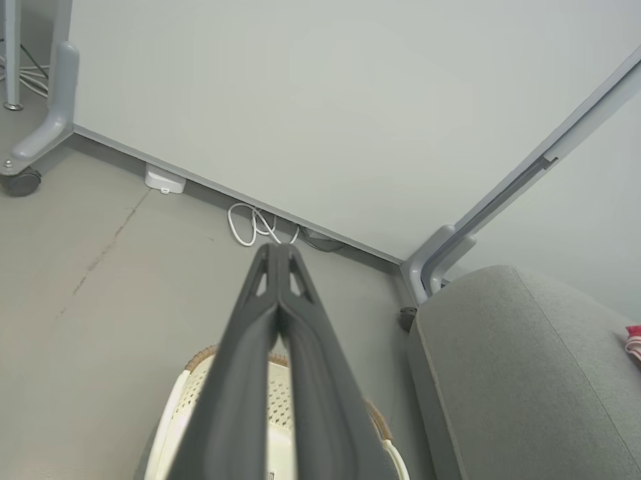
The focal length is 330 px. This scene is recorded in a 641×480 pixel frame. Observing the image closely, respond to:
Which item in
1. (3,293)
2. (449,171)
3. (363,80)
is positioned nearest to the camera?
(3,293)

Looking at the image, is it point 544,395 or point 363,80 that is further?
point 363,80

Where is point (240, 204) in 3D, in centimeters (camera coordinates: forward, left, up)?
(87.6, 21.8, 9.8)

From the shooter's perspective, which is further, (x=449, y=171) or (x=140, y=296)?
(x=449, y=171)

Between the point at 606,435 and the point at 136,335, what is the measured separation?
2.136 ft

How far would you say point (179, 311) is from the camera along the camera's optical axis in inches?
22.71

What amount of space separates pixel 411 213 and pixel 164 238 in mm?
600

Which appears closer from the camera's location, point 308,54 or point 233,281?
point 308,54

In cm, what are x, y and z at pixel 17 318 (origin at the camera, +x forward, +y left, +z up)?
(42.5, 44.1, -11.6)

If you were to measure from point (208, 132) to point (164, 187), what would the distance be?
19.2 cm

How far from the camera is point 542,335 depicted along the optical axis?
523mm

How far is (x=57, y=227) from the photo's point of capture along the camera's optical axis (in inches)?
21.60

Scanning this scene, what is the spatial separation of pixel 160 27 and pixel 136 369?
58.9 cm

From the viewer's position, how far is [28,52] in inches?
33.10

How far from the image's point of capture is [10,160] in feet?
1.675

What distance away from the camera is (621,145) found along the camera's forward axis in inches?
29.91

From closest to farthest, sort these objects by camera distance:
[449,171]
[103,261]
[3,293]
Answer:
[3,293]
[103,261]
[449,171]

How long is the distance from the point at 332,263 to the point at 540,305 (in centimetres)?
48.6

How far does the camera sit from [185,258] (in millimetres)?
662

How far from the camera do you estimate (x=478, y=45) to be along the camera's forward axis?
24.00 inches

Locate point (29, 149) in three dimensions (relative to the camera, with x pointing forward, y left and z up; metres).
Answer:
(0.542, 0.545, 0.171)

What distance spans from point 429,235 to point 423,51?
46.6 centimetres

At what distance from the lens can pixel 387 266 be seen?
1061 mm
